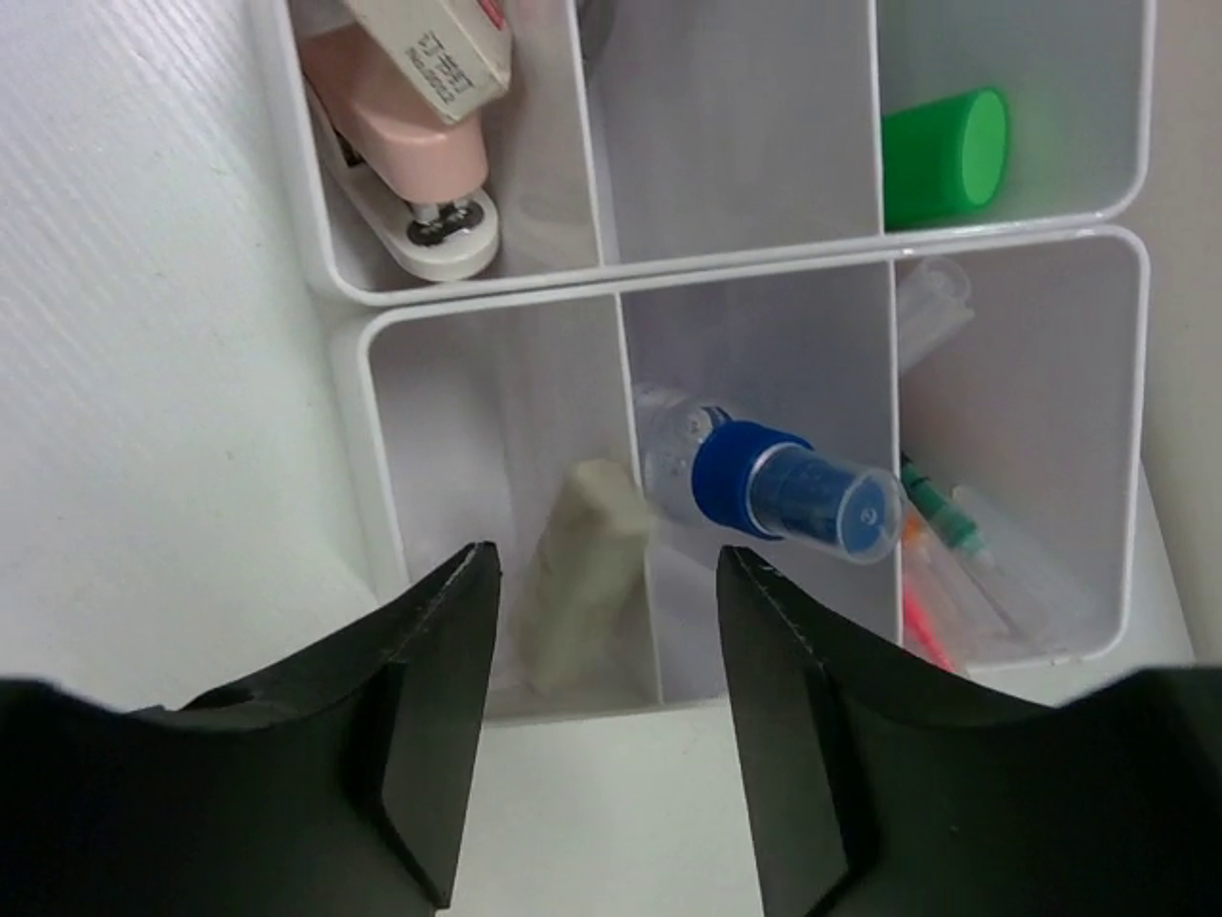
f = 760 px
How long is it, the off-white oblong eraser located at column 587, row 564? Reply in plain English. -> Approximately 54 mm.
How wide is the off-white oblong eraser located at column 587, row 564, for grasping purposes? Reply in plain English. -> Something like 23 mm.
what depth is the off-white oblong eraser located at column 587, row 564 at
Reply in plain English. -> 159 mm or so.
What distance separates the blue-capped glue bottle located at column 745, row 476 from the camera? Reply in plain English. -> The camera is 148 mm from the blue-capped glue bottle located at column 745, row 476.
What's the spatial distance between the blue-capped glue bottle located at column 745, row 476 and the off-white oblong eraser located at column 587, row 564? Reply in plain English. -> Roughly 38 mm in a straight line.
